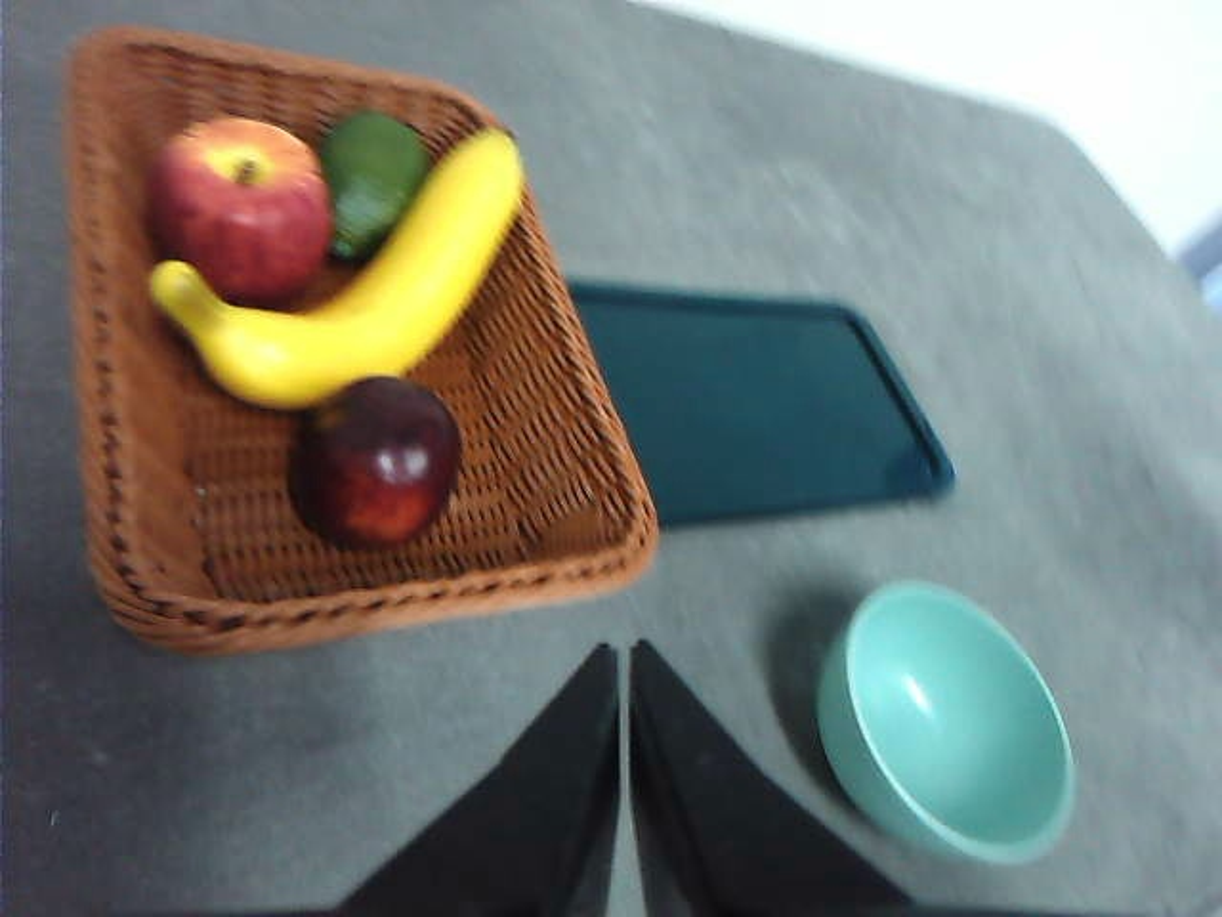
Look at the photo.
the plum @ (377,461), width
(in mm)
It's about 60 mm across.

the plum @ (377,461) or the green fruit @ (369,167) nearer to camera
The plum is the nearer one.

How far do you reckon the red apple @ (243,203) is from the yellow banana @ (354,287), in mm?
Roughly 55 mm in a straight line.

